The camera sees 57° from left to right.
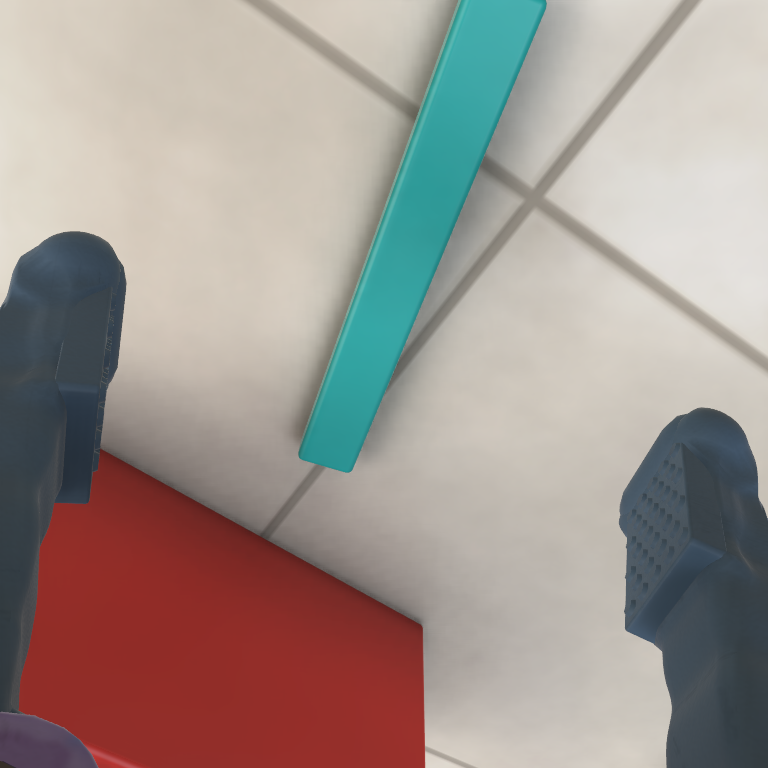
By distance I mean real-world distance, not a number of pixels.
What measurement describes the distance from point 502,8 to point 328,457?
0.130 meters

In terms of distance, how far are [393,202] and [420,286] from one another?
0.93 inches

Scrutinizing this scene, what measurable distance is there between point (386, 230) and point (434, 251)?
0.013m

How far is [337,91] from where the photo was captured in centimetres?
17.2

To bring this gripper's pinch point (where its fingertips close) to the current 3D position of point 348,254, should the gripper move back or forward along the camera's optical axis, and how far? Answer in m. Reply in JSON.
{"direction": "forward", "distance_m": 0.058}

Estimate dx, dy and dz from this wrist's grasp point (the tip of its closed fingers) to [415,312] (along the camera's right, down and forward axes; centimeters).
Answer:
(0.6, -2.0, 5.6)

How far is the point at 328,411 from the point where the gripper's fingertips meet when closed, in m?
0.077

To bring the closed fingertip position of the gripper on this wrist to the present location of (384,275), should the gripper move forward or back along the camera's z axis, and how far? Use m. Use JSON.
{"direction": "forward", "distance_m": 0.050}

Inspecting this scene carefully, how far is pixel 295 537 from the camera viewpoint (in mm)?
251

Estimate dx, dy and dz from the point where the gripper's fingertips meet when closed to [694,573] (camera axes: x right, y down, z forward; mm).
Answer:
(44, 28, -30)

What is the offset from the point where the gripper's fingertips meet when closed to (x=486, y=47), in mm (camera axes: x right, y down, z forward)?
(21, -75, 21)

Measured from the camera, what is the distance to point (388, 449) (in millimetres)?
229

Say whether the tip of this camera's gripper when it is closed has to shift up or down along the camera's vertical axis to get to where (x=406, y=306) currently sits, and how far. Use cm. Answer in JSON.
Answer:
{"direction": "up", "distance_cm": 2.1}

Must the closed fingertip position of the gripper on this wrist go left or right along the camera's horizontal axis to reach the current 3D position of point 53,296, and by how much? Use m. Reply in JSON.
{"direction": "left", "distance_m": 0.052}

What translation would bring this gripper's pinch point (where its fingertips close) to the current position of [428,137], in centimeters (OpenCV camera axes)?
(0.8, -5.8, 3.1)

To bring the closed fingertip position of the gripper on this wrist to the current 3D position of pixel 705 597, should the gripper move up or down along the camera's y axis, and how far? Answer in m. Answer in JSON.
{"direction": "down", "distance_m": 0.030}

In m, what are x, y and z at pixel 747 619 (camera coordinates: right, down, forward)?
(0.049, 0.031, 0.095)

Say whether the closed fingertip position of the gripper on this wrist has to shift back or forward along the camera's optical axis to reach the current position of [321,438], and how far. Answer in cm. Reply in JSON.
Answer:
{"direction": "forward", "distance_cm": 7.9}

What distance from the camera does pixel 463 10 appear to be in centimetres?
15.3

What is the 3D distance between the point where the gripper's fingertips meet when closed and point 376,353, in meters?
0.064
